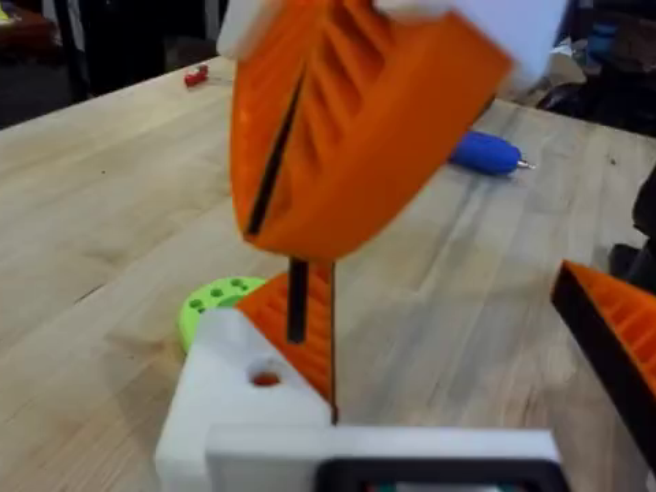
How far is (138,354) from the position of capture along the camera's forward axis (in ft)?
1.17

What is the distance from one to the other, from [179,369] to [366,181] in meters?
0.30

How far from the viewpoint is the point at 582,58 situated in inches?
68.22

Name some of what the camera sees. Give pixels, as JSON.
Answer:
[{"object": "thin dark pin", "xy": [295, 297]}]

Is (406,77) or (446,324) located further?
(446,324)

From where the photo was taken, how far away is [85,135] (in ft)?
2.06

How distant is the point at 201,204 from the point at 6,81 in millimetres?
3123

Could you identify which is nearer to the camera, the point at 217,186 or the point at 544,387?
the point at 544,387

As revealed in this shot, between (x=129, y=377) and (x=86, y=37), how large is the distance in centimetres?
256.6

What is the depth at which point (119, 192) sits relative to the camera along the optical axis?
0.53 metres

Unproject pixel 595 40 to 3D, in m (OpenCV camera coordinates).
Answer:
(0.913, -0.703, 1.710)

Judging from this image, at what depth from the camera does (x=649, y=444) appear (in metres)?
0.12

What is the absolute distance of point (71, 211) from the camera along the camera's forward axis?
1.617ft

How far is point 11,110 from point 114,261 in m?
2.74

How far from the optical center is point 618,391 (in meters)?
0.14

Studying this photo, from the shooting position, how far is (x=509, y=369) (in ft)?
1.25

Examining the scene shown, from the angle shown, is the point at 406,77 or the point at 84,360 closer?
the point at 406,77

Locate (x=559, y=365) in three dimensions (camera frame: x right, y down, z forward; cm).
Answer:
(18.2, 9.4, 39.2)
